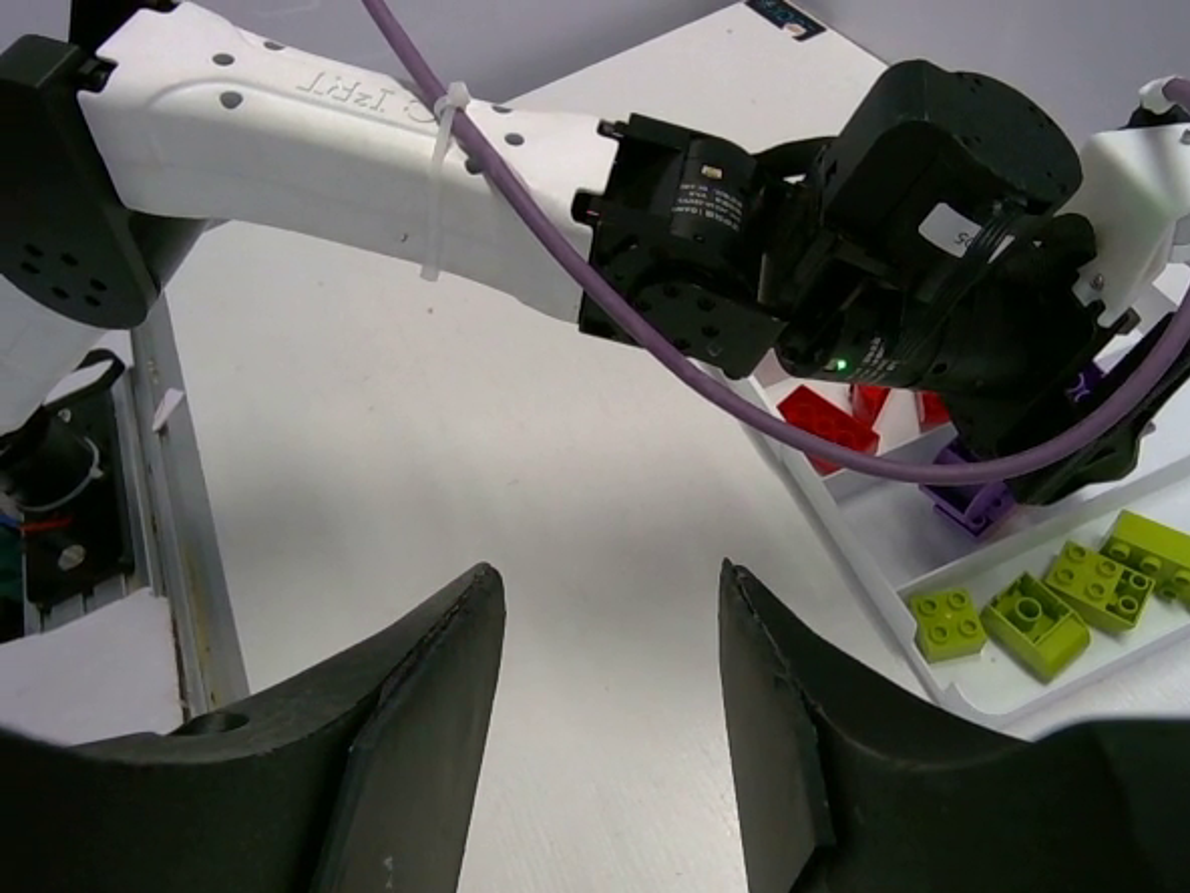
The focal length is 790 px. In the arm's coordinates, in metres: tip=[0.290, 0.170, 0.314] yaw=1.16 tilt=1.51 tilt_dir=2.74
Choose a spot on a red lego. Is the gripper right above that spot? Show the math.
Red lego: at (833, 421)
Spot straight below the gripper: (705, 874)
Error right in the image: about 0.093 m
Error up in the image: about 0.255 m
Image right, in the arm's axes = (cos(yaw), sin(yaw)) = (cos(1.16), sin(1.16)) = (0.399, 0.917)
Image up, in the arm's axes = (-sin(yaw), cos(yaw)) = (-0.917, 0.399)
Move = error right * image right + error up * image up = 0.093 * (0.399, 0.917) + 0.255 * (-0.917, 0.399) = (-0.197, 0.187) m
New position = tip + move = (0.290, 0.170) + (-0.197, 0.187) = (0.093, 0.357) m
Distance to move = sqrt((-0.197)^2 + 0.187^2) = 0.272 m
Lined up (within 0.02 m)? 0.272 >= 0.02, so no
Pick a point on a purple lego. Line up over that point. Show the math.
Purple lego: at (975, 507)
Spot straight below the gripper: (705, 874)
Error right in the image: about 0.162 m
Error up in the image: about 0.180 m
Image right, in the arm's axes = (cos(yaw), sin(yaw)) = (cos(1.16), sin(1.16)) = (0.399, 0.917)
Image up, in the arm's axes = (-sin(yaw), cos(yaw)) = (-0.917, 0.399)
Move = error right * image right + error up * image up = 0.162 * (0.399, 0.917) + 0.180 * (-0.917, 0.399) = (-0.100, 0.220) m
New position = tip + move = (0.290, 0.170) + (-0.100, 0.220) = (0.190, 0.390) m
Distance to move = sqrt((-0.100)^2 + 0.220^2) = 0.242 m
Already lined up (within 0.02 m)? 0.242 >= 0.02, so no
